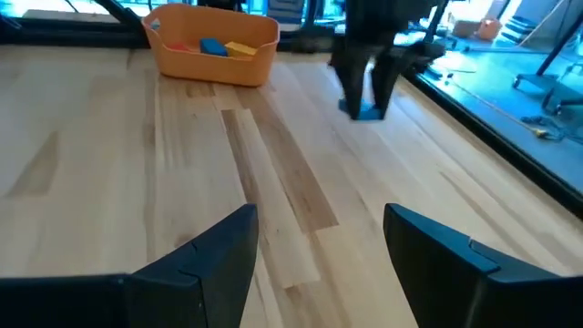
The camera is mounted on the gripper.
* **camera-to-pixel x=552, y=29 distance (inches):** 144.7
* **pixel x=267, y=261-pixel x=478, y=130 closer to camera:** pixel x=267, y=261
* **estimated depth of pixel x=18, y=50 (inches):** 18.3
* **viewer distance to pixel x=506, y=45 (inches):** 159.4
